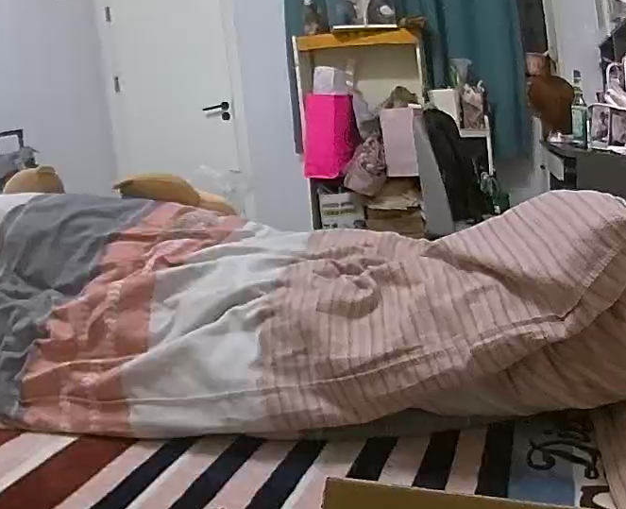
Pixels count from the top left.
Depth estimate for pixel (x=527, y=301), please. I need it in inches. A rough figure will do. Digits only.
21
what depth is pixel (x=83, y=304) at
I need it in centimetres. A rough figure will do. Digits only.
69
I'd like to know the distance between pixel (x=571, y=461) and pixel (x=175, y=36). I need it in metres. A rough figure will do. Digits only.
3.35
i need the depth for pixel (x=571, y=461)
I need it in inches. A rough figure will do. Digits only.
21
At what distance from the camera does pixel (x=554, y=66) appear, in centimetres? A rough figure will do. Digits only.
274
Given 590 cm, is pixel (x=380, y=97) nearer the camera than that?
yes
